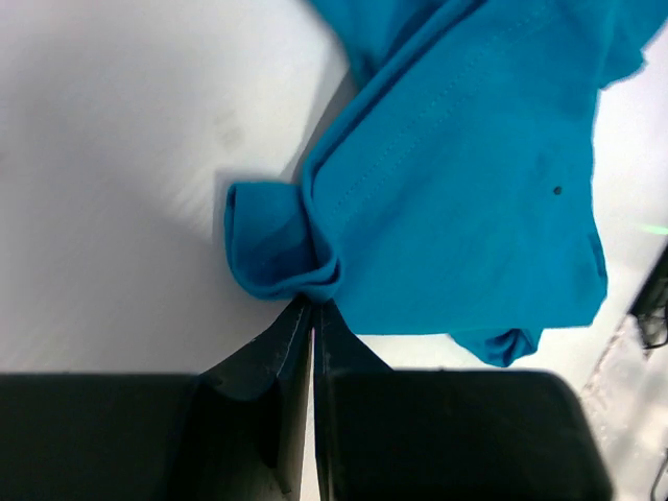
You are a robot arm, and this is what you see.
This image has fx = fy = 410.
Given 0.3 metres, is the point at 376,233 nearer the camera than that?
Yes.
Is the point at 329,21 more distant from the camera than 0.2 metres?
No.
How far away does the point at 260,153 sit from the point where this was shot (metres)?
0.122
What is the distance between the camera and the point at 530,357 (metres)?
0.268
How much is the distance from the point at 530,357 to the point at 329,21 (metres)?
0.241
